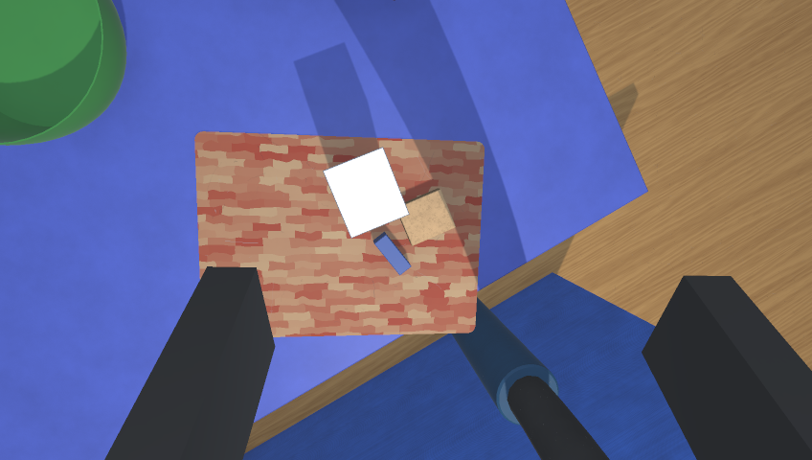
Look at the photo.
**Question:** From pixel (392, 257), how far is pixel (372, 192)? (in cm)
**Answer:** 16.4 cm

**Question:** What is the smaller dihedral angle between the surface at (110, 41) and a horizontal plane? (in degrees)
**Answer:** 88°

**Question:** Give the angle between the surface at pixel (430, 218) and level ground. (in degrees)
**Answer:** 0°

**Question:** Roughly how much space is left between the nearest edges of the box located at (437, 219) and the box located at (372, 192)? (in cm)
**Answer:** 0.8 cm

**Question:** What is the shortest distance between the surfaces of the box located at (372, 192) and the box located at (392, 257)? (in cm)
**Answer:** 3.3 cm

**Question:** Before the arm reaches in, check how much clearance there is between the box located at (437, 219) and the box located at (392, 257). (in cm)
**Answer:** 1.6 cm

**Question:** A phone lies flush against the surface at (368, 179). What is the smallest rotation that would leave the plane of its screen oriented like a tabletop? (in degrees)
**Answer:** 0°

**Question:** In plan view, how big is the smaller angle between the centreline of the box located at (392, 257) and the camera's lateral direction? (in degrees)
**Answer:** 52°

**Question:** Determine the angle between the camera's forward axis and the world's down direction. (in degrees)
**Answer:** 11°

